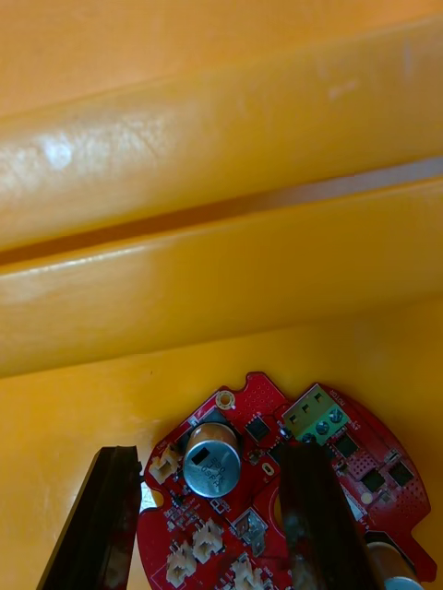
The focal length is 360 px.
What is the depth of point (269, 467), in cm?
11.4
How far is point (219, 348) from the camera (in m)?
0.115
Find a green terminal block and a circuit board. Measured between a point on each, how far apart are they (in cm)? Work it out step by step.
Green terminal block: pixel (318, 415), depth ≈ 11.1 cm
Circuit board: pixel (244, 536), depth ≈ 11.2 cm
Difference in the image plane ≈ 4.5 cm
Depth difference = 11.2 - 11.1 = 0.1 cm
Total distance = √(difference in the image plane² + depth difference²) = √(4.5² + 0.1²) = 4.5 cm
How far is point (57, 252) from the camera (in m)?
0.048
